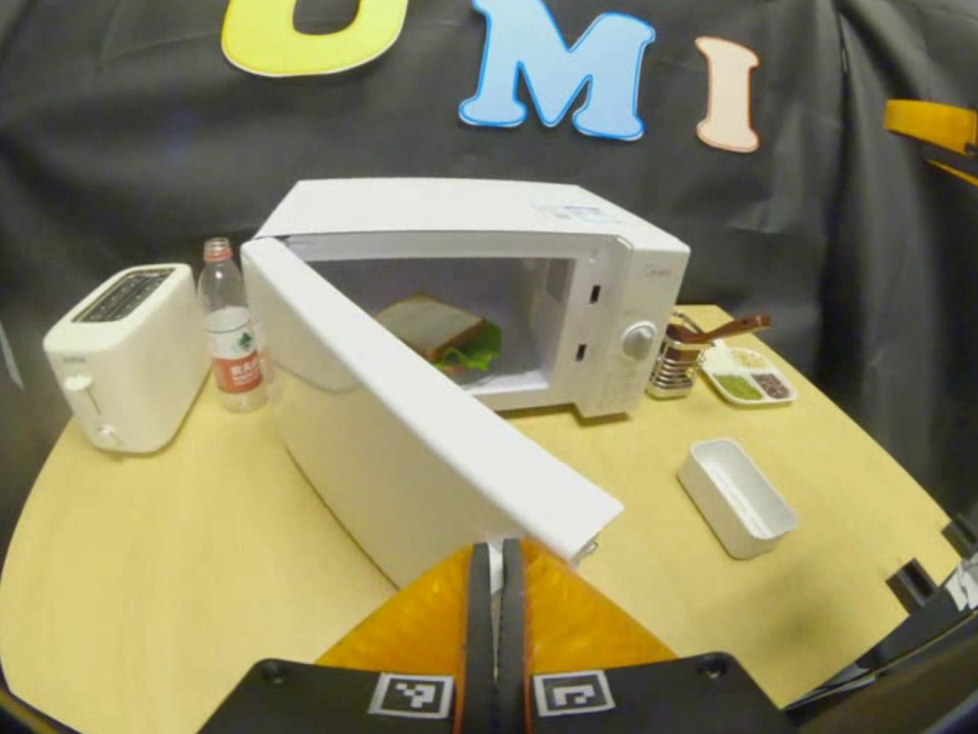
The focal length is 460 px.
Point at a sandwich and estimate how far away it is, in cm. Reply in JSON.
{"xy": [453, 339], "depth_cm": 59.7}
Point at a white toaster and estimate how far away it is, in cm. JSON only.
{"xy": [123, 346], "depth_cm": 36.3}
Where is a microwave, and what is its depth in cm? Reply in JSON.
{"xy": [528, 253], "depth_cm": 44.8}
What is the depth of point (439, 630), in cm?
8.8
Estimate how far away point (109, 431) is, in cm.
38.0
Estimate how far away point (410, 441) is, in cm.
17.7
